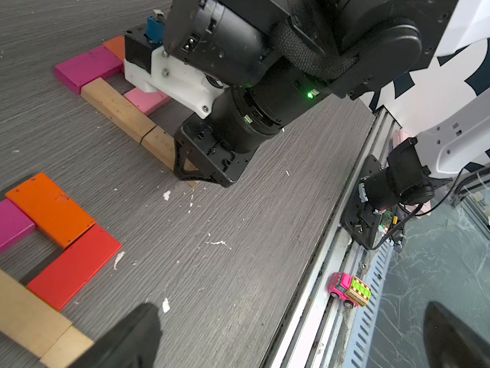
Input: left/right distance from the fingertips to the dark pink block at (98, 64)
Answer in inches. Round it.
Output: Left: 8 in.
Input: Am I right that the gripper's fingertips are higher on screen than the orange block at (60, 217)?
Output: No.
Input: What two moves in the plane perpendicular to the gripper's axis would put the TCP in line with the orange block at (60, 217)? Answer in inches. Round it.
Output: Left: 8 in and down: 2 in.
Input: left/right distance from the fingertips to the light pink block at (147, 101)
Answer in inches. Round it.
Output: Left: 6 in.
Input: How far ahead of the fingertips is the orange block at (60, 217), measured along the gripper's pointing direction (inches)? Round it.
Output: Roughly 5 in.
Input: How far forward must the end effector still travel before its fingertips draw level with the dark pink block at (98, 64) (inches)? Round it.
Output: Roughly 10 in.
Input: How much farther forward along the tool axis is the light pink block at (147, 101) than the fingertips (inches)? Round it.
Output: Roughly 10 in.
